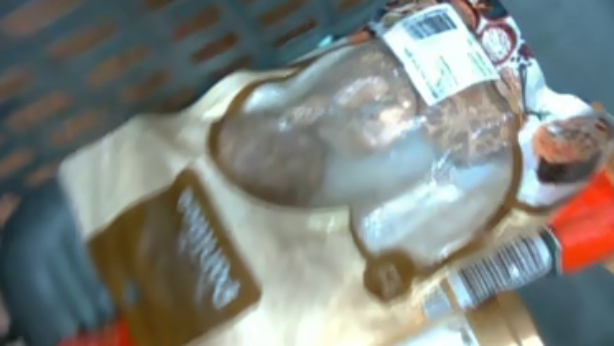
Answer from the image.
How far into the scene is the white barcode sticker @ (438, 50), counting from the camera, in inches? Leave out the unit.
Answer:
9.7
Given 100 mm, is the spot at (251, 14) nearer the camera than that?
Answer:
Nope.
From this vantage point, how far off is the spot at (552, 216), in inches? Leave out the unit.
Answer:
8.4
